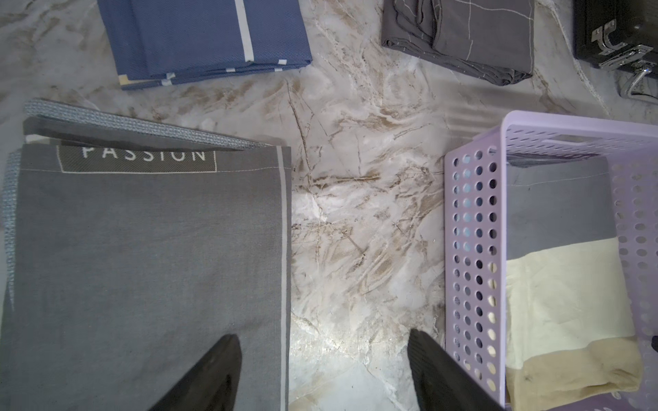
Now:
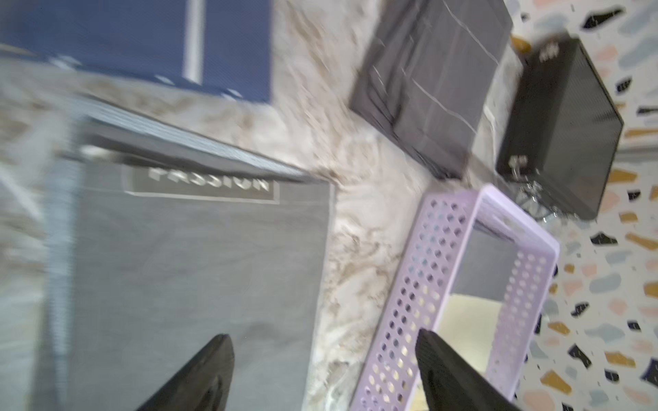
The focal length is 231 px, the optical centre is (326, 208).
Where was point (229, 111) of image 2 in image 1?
[281, 81]
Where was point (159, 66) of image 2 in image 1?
[225, 59]
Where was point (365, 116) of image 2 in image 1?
[400, 45]
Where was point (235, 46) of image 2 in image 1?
[273, 24]
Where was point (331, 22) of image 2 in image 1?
out of view
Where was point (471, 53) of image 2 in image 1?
out of view
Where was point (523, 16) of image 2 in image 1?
out of view
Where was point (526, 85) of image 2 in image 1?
out of view
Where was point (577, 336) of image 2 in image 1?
out of view
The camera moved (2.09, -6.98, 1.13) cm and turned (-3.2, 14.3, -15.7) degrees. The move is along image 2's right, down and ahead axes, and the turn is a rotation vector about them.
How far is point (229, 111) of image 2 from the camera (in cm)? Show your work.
In image 1: (281, 81)
Lens distortion: small, but non-square pixels can throw off triangulation
Estimated depth ≈ 20.5 cm
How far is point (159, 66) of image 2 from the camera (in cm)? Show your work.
In image 1: (225, 59)
Lens distortion: small, but non-square pixels can throw off triangulation
Estimated depth ≈ 16.9 cm
